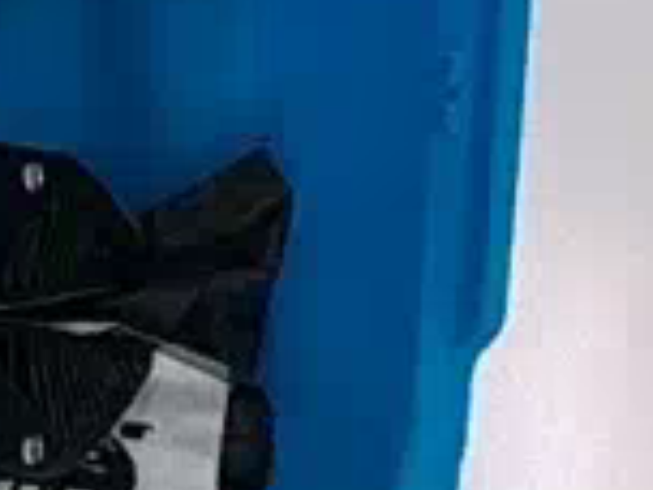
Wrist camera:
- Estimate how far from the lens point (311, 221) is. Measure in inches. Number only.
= 8.3
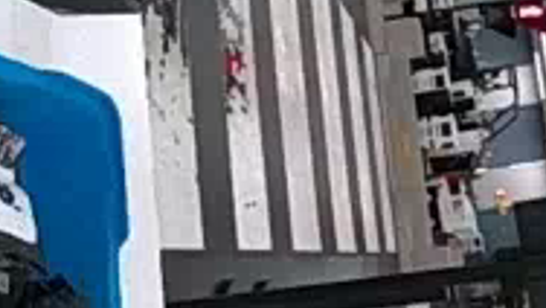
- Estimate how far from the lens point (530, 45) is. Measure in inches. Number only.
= 332.2
